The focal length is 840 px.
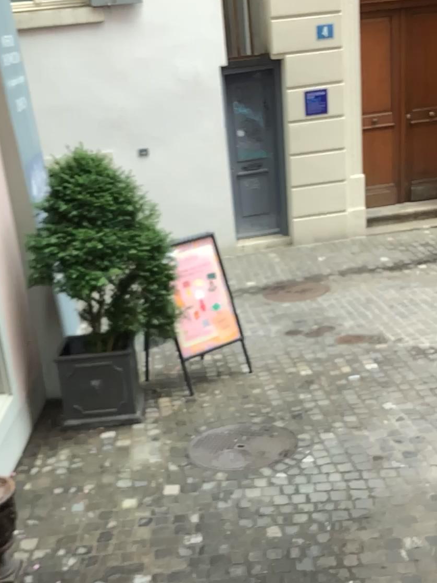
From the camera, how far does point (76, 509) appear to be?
15.5ft

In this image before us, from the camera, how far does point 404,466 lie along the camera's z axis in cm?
480

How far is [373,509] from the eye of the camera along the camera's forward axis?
4.42 meters

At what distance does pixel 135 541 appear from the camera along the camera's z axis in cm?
437

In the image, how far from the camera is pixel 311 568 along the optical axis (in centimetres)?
400
